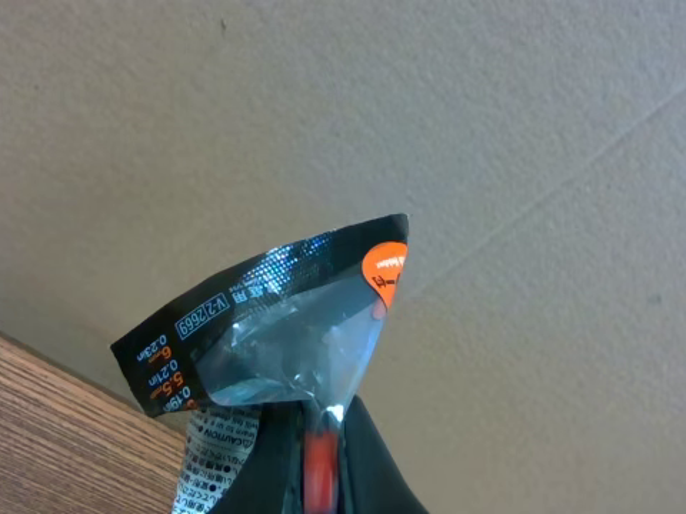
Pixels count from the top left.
From this vantage point, how far off is the surface at column 309, row 413?
Answer: 8.6 cm.
What's the camera's distance to the surface at column 609, row 381?
Answer: 24.9 cm.
Which of the two, the surface at column 189, row 72 or the surface at column 185, row 337, is further from the camera?
Answer: The surface at column 189, row 72.
whats closer to the camera the surface at column 623, row 112 or the surface at column 520, row 443
Answer: The surface at column 623, row 112.
How far away does the surface at column 430, row 96 sit from the point where this was shot?
Answer: 17.3 cm.
